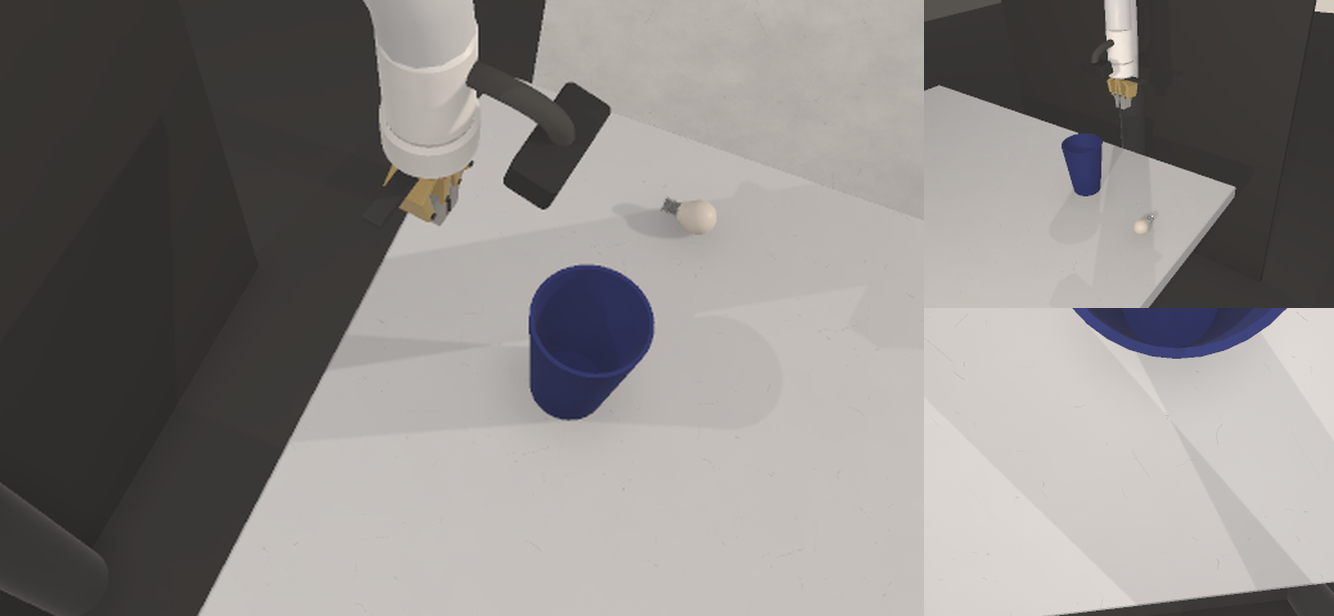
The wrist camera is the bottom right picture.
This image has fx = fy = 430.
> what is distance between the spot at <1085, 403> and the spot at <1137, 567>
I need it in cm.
10.1 centimeters.
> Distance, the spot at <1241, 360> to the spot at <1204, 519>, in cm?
9.1 centimeters.
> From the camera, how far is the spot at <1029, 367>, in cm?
24.2 centimeters.
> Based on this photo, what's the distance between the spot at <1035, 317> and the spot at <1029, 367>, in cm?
2.7 centimeters.
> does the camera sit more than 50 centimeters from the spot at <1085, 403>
No.
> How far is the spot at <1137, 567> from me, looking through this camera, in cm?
25.5 centimeters.
